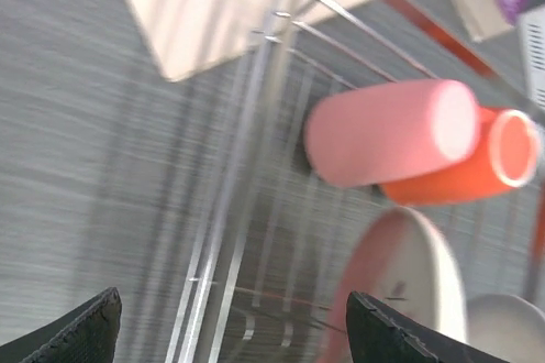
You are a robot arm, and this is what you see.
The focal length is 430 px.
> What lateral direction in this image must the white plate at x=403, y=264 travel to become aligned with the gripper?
left
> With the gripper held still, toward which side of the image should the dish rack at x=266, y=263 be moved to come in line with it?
left
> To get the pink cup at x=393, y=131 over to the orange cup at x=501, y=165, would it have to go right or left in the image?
right
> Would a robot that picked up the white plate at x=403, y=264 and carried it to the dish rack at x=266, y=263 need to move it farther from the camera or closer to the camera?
farther
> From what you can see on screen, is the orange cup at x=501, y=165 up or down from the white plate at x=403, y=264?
up
